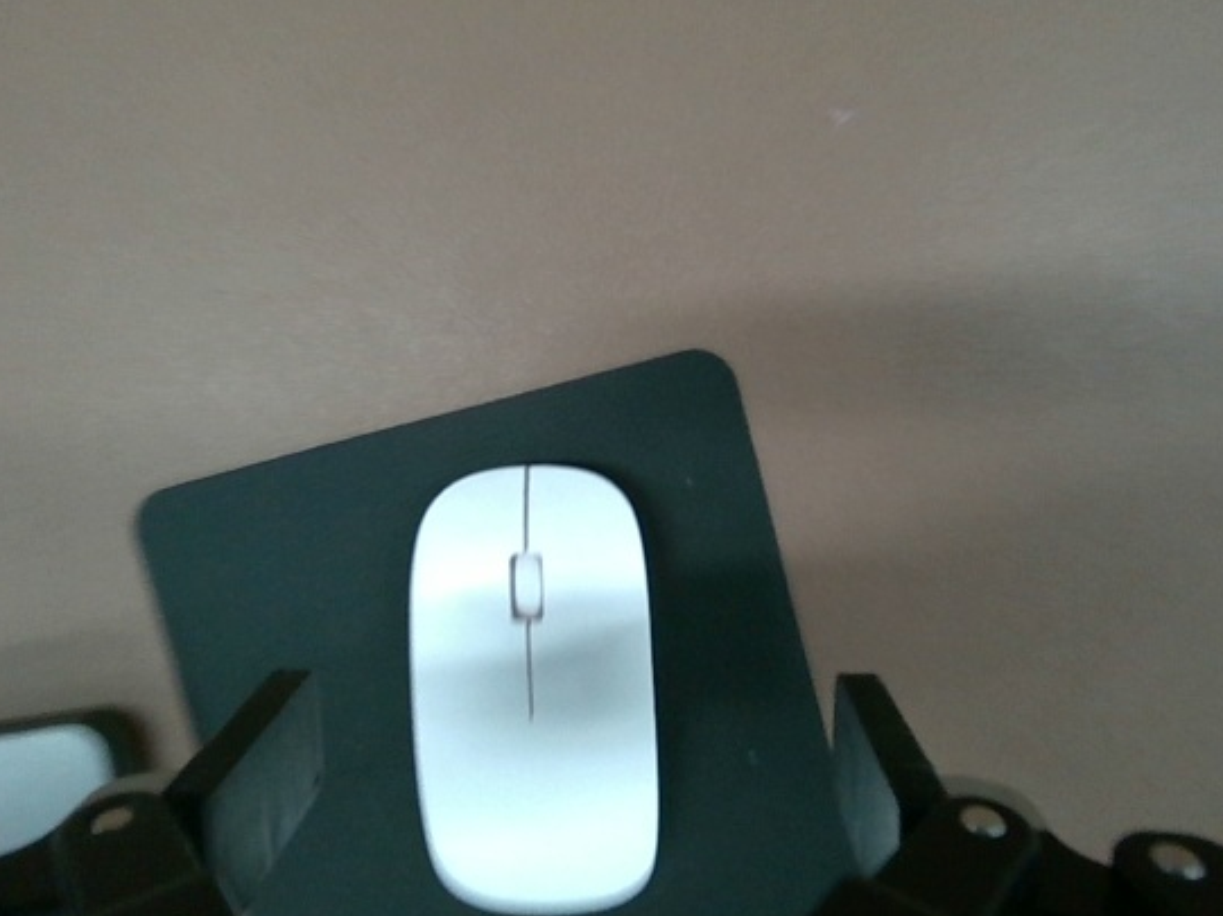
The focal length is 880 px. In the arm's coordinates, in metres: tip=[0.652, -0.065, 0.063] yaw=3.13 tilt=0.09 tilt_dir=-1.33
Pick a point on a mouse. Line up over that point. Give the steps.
Mouse: at (530, 645)
Spot straight below the gripper: (590, 658)
Error right in the picture ~ -0.014 m
Error up in the picture ~ 0.004 m
Picture right, in the arm's axes = (cos(yaw), sin(yaw)) = (cos(3.13), sin(3.13)) = (-1.000, 0.012)
Picture up, in the arm's axes = (-sin(yaw), cos(yaw)) = (-0.012, -1.000)
Move = error right * picture right + error up * picture up = -0.014 * (-1.000, 0.012) + 0.004 * (-0.012, -1.000) = (0.014, -0.004) m
Target = tip + move = (0.652, -0.065) + (0.014, -0.004) = (0.666, -0.069) m
Length of the move = sqrt(0.014**2 + (-0.004)**2) = 0.015 m
Lined up before moving (within 0.02 m)? 0.015 < 0.02, so yes
